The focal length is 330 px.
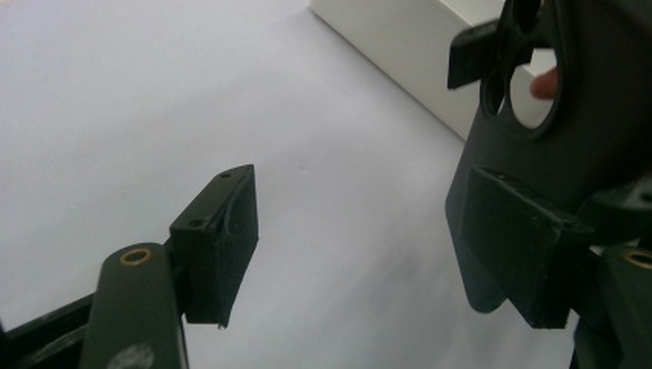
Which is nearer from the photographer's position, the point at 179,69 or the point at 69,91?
the point at 69,91

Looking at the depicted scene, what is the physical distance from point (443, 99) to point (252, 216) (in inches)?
11.11

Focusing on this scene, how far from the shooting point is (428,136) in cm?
33.2

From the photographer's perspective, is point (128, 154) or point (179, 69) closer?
point (128, 154)

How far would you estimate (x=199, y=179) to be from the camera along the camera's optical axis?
9.15 inches

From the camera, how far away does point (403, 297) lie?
236 mm

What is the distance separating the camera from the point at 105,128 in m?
0.229

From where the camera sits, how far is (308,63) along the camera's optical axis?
13.03 inches

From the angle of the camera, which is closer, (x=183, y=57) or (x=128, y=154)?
(x=128, y=154)

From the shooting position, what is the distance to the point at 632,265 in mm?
63

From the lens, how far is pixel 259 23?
33.9cm

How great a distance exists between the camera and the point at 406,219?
27.2cm

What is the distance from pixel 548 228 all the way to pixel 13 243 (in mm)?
244

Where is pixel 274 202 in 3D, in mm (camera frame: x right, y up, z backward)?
(-37, -13, -242)

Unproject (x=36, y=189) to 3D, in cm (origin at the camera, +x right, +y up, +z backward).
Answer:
(-17.2, -0.3, -19.6)

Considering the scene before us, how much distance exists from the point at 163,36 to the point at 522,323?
38.0 cm

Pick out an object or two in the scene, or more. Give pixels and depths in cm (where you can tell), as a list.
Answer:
- case (591, 131)
- bin (400, 39): 32.5 cm

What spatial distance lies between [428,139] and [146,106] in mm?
249
